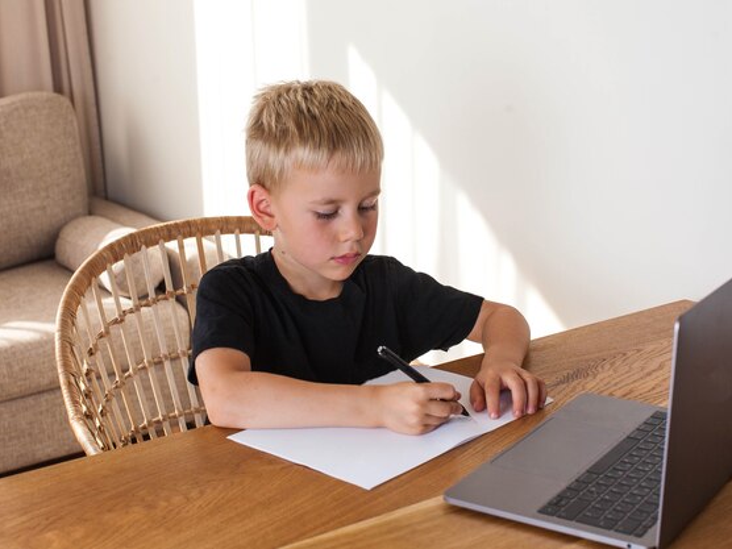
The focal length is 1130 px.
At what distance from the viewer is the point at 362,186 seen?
142cm

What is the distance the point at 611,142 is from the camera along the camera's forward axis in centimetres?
174

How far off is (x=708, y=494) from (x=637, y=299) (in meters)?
0.74

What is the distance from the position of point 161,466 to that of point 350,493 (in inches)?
8.3

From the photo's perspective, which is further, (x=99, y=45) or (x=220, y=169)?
(x=99, y=45)

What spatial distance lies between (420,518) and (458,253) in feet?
3.88

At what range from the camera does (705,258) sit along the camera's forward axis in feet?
5.30

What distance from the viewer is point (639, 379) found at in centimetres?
137

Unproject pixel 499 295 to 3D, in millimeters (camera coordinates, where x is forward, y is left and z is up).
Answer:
(2062, -245, -39)

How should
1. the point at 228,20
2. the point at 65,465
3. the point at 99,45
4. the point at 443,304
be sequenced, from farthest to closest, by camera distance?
1. the point at 99,45
2. the point at 228,20
3. the point at 443,304
4. the point at 65,465

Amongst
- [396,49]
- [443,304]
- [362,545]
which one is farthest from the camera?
[396,49]

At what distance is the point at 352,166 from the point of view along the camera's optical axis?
4.64 ft

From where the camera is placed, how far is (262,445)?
121cm

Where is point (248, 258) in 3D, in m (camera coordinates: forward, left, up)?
(1.58, 0.16, 0.02)

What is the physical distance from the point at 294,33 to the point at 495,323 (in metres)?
1.25

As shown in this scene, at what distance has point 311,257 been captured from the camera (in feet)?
4.71

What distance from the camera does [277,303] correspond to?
1504 millimetres

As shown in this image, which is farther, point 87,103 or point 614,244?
point 87,103

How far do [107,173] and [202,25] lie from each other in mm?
965

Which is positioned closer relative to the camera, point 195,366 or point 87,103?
point 195,366

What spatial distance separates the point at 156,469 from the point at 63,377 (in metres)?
0.37

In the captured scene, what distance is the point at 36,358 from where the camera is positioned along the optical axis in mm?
2614

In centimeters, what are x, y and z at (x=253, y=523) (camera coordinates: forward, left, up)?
(104, 10, -23)
